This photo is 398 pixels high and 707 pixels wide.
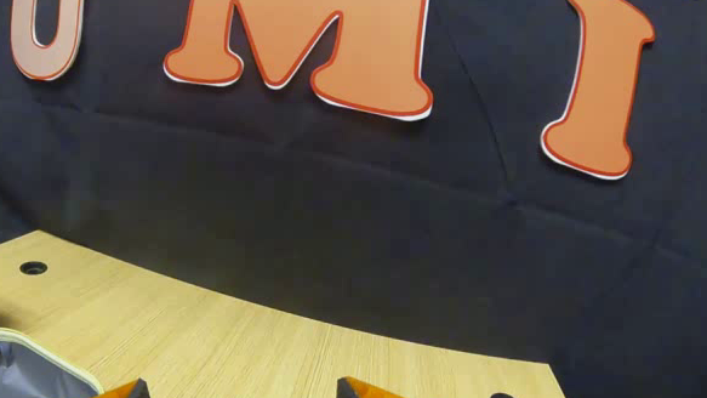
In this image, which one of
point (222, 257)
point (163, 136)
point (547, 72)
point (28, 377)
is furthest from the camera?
point (222, 257)

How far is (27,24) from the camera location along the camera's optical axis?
18.84 inches

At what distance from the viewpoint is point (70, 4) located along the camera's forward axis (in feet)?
1.52

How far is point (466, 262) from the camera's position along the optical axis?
55.2cm

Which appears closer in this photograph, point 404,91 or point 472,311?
point 404,91

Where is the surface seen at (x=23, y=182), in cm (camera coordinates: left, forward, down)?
(67.0, 59.4, -5.2)

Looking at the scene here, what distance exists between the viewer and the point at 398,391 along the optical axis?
0.49m

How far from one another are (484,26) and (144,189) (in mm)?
583

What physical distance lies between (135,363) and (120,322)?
0.10m

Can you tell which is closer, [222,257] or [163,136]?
[163,136]

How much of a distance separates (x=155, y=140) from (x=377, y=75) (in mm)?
347

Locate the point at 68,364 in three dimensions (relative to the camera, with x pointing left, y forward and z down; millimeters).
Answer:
(274, 280, 192)

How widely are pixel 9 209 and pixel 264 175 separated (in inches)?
25.08

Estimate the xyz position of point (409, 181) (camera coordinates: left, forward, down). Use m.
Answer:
(-0.076, 0.522, -0.027)

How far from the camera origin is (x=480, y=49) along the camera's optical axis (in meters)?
0.45

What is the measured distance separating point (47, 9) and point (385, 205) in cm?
70.9

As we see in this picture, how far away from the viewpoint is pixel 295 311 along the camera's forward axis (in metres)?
0.62

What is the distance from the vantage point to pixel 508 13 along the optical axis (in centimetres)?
43.4

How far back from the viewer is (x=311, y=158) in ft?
1.73

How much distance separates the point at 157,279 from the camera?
60.7 centimetres

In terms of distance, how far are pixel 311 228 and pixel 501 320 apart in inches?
14.01

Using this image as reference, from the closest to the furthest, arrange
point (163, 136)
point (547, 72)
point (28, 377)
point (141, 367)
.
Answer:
1. point (28, 377)
2. point (141, 367)
3. point (547, 72)
4. point (163, 136)

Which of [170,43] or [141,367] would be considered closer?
[141,367]
